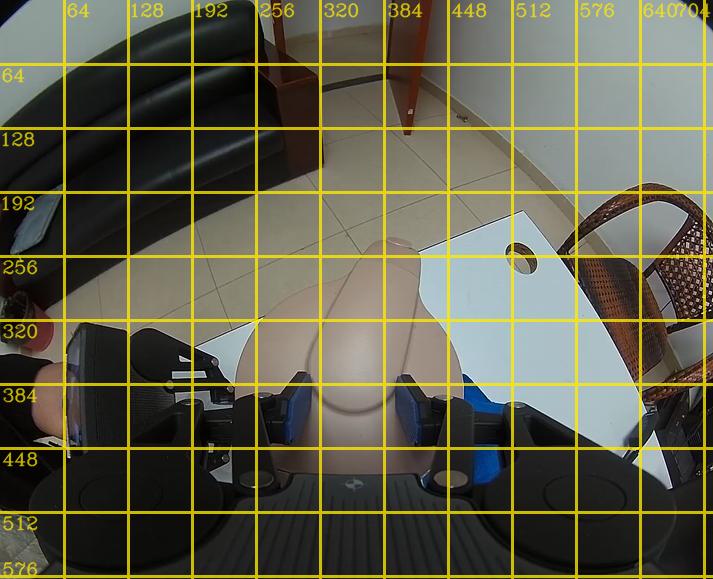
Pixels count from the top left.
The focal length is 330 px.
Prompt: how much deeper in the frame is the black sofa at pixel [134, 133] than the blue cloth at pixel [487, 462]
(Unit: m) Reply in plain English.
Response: From the camera, the black sofa at pixel [134, 133] is more distant than the blue cloth at pixel [487, 462] by 0.93m.

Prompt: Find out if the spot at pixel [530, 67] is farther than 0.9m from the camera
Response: yes

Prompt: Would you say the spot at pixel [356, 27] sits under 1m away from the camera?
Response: no

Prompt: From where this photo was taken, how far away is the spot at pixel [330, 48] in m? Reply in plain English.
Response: Measured from the camera, the spot at pixel [330, 48] is 2.41m away.

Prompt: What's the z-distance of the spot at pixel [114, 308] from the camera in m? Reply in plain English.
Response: The image puts the spot at pixel [114, 308] at a depth of 1.28m.

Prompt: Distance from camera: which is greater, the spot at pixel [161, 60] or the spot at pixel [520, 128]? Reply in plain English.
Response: In terms of distance to the camera, between the spot at pixel [161, 60] and the spot at pixel [520, 128] the larger belongs to the spot at pixel [520, 128].

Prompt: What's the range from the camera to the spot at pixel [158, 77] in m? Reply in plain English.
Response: As far as I can tell, the spot at pixel [158, 77] is 1.13m from the camera.

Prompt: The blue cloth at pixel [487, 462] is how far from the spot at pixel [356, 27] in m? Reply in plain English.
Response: The direct distance between the spot at pixel [356, 27] and the blue cloth at pixel [487, 462] works out to 3.76m.

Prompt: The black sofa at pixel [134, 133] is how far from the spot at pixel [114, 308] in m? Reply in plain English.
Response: A string stretched from the spot at pixel [114, 308] to the black sofa at pixel [134, 133] would measure 0.88m.

